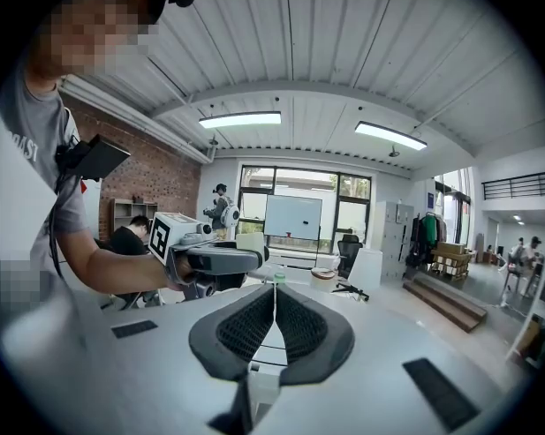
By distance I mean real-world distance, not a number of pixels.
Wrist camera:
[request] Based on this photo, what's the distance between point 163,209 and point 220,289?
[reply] Roughly 10.0 feet
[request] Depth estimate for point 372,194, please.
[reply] Roughly 9.8 feet
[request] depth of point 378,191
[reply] Roughly 9.3 feet
